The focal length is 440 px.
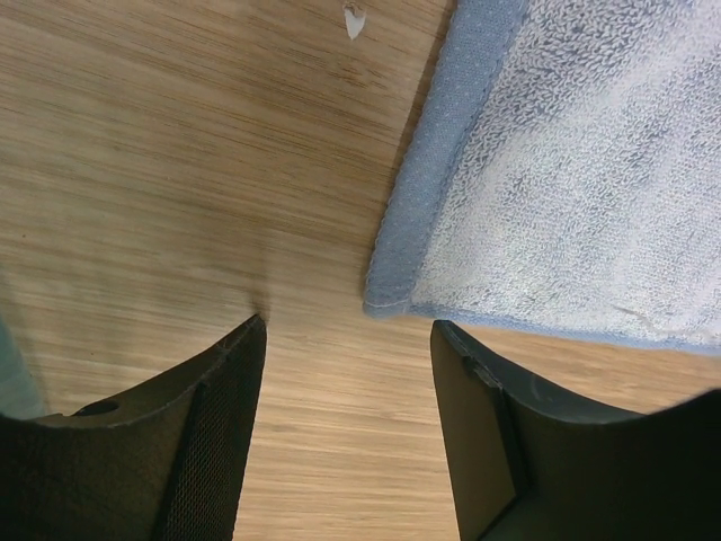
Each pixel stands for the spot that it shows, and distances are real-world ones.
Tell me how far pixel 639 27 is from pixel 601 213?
55 mm

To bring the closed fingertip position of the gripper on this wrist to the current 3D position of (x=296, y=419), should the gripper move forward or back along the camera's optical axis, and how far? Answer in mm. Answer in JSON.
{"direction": "forward", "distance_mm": 36}

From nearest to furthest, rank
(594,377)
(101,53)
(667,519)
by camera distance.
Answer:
(667,519) < (101,53) < (594,377)

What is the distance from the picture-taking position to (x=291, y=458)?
0.201m

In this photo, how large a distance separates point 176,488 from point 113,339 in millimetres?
91

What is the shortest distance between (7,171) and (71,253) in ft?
0.085

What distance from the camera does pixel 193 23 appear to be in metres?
0.097

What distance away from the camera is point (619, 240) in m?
0.151

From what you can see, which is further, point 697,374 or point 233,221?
point 697,374

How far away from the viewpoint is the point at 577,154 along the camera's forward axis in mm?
130

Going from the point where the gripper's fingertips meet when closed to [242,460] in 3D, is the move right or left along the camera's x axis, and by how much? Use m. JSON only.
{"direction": "left", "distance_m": 0.029}

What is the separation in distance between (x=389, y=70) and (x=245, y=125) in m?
0.039

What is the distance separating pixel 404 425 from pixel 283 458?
2.26 inches

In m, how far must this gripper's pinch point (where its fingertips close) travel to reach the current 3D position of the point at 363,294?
0.012

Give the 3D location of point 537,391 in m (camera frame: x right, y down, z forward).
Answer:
(0.034, 0.023, 0.085)

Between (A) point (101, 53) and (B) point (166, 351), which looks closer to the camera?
(A) point (101, 53)

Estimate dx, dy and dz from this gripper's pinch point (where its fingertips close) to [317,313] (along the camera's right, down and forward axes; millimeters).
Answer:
(-12, -4, 3)

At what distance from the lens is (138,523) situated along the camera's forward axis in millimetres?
65

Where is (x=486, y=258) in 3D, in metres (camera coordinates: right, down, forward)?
(0.042, -0.005, 0.149)

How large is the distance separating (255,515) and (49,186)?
189 mm

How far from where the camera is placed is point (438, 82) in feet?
0.367

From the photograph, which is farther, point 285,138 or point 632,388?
point 632,388

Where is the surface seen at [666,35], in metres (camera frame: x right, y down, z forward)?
(0.079, -0.061, 0.113)

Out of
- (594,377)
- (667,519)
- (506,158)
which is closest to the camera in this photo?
(667,519)

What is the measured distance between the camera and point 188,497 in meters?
0.079

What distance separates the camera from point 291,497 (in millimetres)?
222

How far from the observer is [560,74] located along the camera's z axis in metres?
0.115
